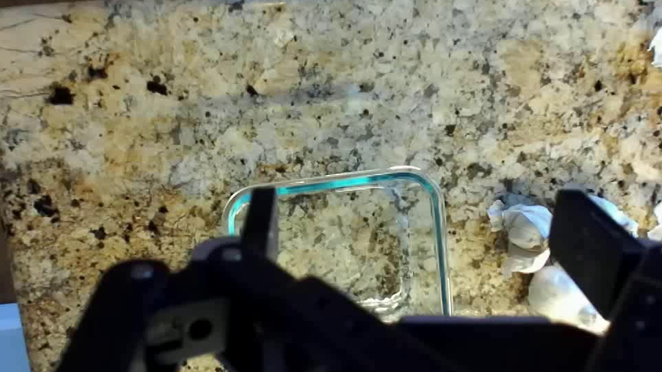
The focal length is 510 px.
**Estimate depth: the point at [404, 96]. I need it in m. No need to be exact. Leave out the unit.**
0.42

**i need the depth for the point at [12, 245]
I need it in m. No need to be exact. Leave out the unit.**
0.43

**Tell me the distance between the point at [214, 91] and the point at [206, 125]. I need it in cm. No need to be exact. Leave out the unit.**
3

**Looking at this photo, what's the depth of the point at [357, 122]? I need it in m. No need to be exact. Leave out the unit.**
0.42

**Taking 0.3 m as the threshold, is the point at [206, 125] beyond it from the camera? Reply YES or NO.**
YES

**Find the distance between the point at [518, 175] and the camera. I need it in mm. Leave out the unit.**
437

